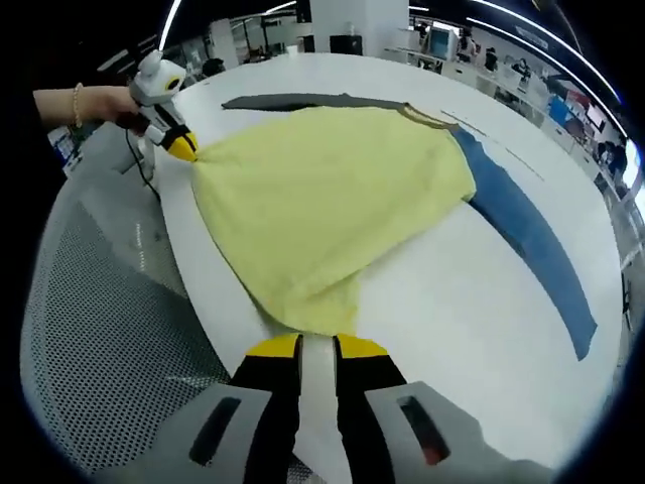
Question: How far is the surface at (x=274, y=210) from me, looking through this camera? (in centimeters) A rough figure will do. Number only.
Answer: 22

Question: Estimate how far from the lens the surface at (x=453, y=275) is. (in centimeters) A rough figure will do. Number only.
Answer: 16

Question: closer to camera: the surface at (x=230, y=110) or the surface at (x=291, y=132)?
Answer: surface at (x=291, y=132)

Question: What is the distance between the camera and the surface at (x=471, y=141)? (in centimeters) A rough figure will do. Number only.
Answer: 28

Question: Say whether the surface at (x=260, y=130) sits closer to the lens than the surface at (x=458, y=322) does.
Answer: No

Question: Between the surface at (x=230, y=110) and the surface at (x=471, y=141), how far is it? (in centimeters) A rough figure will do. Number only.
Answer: 55

